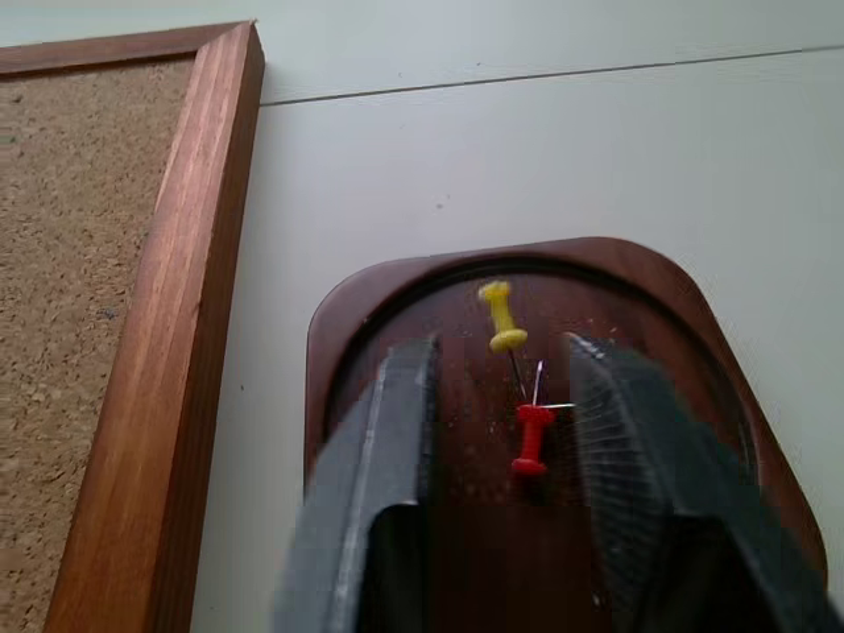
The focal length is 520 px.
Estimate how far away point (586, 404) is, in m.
0.082
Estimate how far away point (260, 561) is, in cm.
10.2
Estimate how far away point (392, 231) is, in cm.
14.7
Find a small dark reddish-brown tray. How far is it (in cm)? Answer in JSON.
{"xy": [666, 282], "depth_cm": 12.2}
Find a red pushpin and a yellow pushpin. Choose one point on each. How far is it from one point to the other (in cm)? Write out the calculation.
Red pushpin: at (530, 437), depth ~ 9.4 cm
Yellow pushpin: at (500, 318), depth ~ 10.8 cm
Gap across the image ~ 2.2 cm
Depth gap = 10.8 - 9.4 = 1.4 cm
Distance = sqrt(gap across the image**2 + depth gap**2) = sqrt(2.2**2 + 1.4**2) = 2.6 cm
